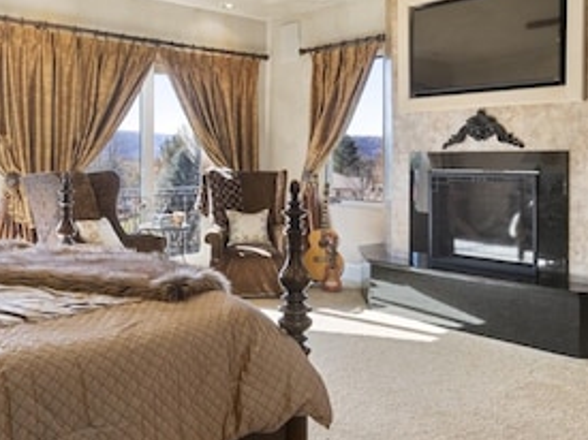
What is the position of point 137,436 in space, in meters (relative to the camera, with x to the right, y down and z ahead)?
(-0.46, 0.63, 1.97)

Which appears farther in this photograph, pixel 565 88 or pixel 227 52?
pixel 227 52

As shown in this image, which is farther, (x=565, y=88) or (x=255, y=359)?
(x=565, y=88)

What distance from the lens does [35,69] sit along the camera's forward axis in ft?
16.9

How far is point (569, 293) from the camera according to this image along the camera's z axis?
4299 millimetres

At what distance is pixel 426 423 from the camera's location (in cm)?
323

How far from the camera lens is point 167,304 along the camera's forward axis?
2307mm

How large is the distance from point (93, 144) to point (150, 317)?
12.3 feet

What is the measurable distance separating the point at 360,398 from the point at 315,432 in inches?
18.7

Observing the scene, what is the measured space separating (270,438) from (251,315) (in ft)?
1.48

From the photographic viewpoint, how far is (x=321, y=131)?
6.36 meters

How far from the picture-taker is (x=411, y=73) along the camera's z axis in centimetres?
540

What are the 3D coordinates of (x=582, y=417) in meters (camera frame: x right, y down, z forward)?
(1.38, 0.94, 3.35)

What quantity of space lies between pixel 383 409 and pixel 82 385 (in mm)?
1909

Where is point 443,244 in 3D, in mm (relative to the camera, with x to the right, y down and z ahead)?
(1184, 179, 5357)

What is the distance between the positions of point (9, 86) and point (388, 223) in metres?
3.40

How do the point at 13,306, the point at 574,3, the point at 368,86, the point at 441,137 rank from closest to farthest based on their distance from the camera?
the point at 13,306 < the point at 574,3 < the point at 441,137 < the point at 368,86

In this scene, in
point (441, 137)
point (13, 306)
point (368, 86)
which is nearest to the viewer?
point (13, 306)

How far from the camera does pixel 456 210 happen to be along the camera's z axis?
5254 millimetres

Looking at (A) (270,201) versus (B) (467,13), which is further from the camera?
(A) (270,201)

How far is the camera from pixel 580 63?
446 centimetres

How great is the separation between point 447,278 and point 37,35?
3.76 m

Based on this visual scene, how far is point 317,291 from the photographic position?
611cm
